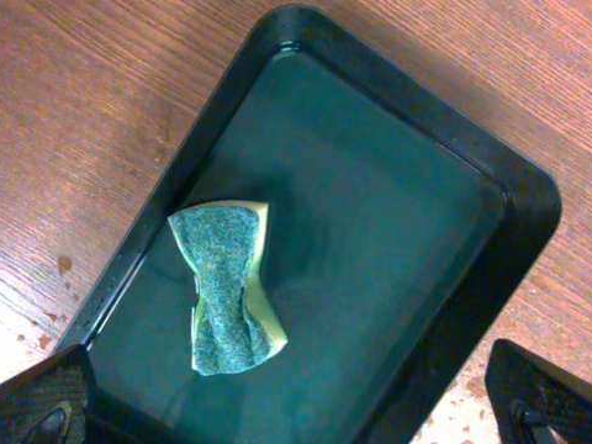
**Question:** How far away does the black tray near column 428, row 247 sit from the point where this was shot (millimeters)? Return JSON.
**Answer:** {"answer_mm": 249}

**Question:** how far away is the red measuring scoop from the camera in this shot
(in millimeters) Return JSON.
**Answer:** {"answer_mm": null}

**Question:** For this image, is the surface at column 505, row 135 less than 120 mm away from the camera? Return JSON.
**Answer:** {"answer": false}

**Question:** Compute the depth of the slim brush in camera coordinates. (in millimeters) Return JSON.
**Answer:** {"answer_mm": null}

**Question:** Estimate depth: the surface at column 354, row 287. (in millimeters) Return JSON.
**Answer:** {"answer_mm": 249}

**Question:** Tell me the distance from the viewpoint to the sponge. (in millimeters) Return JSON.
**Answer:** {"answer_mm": 215}

